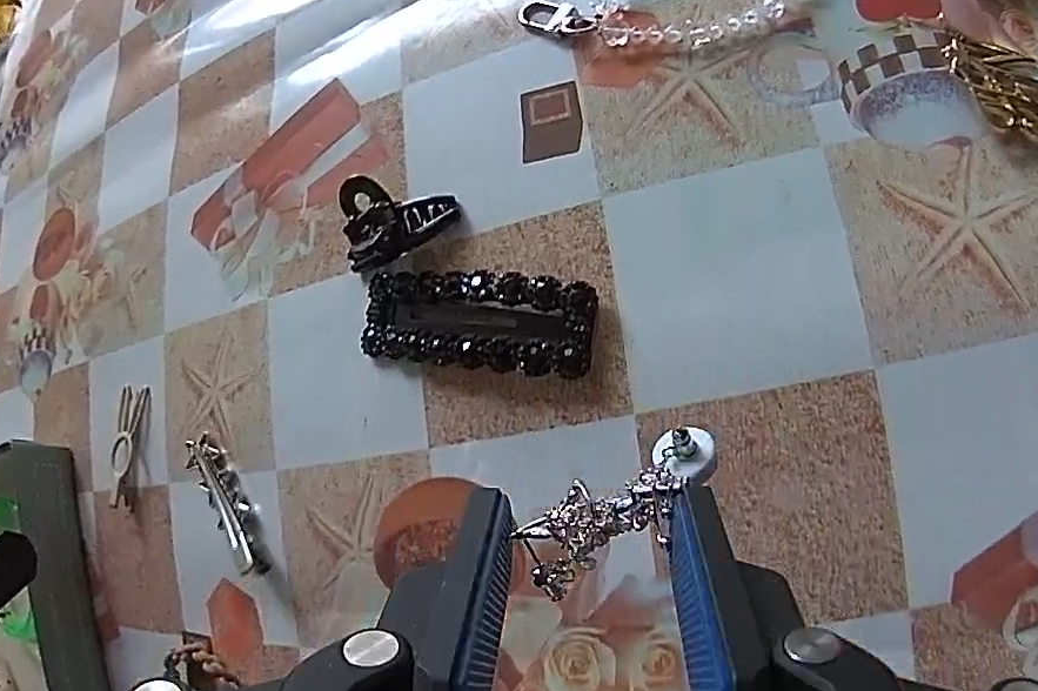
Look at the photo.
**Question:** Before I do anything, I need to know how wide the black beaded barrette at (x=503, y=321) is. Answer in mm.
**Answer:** 29 millimeters

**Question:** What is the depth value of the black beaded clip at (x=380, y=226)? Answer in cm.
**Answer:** 21.6 centimeters

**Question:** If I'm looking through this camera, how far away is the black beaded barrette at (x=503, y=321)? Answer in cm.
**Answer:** 21.0 centimeters

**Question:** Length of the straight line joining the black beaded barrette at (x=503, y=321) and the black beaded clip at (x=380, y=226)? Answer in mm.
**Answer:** 50 millimeters

